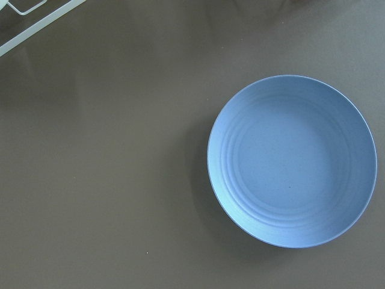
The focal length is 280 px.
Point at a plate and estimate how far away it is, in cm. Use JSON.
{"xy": [292, 162], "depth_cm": 38.7}
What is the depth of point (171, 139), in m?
0.386
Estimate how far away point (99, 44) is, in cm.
39.8
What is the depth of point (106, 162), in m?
0.377
